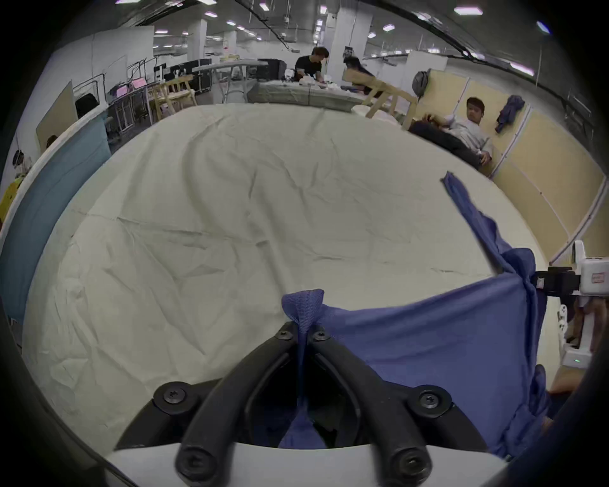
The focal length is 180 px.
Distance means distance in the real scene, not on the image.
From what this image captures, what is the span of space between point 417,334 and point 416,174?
37.9 centimetres

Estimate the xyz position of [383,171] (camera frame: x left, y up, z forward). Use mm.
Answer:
(-163, 152, 332)

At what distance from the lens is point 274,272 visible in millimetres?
171

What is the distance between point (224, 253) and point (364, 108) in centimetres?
142.3

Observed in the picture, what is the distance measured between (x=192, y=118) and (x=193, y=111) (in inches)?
5.47

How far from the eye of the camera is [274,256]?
0.595 feet

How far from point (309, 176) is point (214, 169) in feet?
0.510

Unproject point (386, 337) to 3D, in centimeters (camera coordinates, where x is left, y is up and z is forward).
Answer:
(-7.5, -8.6, 14.1)

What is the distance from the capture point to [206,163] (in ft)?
0.861

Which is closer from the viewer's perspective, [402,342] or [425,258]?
[402,342]

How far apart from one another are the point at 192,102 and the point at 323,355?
11.933 ft

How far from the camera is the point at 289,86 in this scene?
3.848 feet

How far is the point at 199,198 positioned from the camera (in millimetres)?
212

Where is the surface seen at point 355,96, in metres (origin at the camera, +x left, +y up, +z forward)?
(-0.470, 1.368, 1.258)

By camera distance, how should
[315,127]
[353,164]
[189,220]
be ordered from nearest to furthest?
[189,220] < [353,164] < [315,127]

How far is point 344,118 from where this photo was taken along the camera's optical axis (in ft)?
1.839

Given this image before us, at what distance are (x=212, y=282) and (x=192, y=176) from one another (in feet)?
0.630

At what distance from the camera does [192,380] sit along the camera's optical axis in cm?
10.1

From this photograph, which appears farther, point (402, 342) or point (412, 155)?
point (412, 155)

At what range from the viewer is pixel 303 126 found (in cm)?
42.7

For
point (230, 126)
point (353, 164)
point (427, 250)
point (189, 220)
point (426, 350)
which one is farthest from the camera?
point (230, 126)

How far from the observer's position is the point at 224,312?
0.463 ft

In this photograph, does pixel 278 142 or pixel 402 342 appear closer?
pixel 402 342
